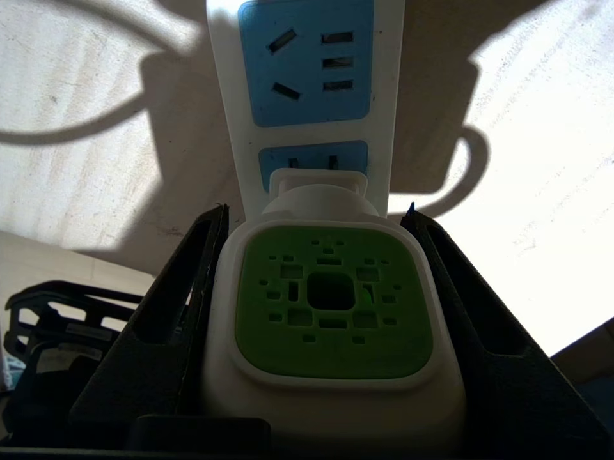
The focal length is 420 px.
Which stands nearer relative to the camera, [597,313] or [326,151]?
[326,151]

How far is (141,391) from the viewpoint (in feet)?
0.23

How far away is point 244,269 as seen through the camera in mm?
86

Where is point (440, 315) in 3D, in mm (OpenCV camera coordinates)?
(26, 17, 83)

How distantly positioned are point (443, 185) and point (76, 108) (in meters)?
0.15

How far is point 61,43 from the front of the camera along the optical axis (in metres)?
0.13

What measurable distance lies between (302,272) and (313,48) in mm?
63

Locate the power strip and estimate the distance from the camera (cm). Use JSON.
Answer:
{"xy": [310, 71], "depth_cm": 11.5}

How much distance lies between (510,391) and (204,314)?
0.197 ft

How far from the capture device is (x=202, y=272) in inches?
3.82

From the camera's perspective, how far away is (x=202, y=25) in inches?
5.09

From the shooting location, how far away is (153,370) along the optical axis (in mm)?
73

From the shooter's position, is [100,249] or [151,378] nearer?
[151,378]

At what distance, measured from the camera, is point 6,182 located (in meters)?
0.17

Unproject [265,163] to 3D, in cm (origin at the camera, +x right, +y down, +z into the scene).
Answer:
(-1.3, -2.1, 13.3)

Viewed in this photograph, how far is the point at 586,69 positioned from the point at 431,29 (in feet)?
0.19

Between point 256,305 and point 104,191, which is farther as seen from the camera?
point 104,191

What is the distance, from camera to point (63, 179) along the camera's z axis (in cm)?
16.7
